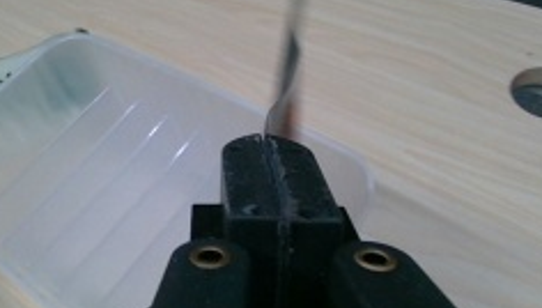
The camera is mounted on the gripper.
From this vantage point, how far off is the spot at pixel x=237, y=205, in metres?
0.080m from the camera.

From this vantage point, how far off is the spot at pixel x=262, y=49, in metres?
0.423m from the camera.

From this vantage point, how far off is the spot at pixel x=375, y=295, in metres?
0.065m from the camera.

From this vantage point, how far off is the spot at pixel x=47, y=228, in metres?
0.286m from the camera.

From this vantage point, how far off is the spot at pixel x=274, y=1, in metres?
0.458m from the camera.

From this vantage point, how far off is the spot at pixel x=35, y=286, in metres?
0.266m from the camera.

